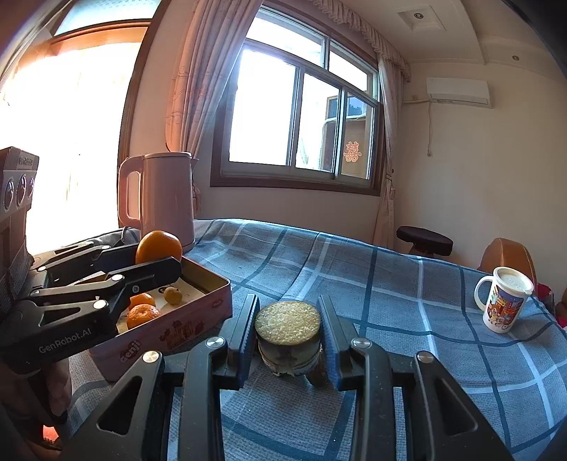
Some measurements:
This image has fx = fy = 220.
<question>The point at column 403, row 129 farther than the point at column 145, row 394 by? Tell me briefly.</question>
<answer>That's about 203.1 centimetres.</answer>
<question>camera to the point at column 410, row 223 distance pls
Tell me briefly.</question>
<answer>About 222.4 centimetres.</answer>
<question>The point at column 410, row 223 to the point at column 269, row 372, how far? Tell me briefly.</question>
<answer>Estimated: 252.9 centimetres.</answer>
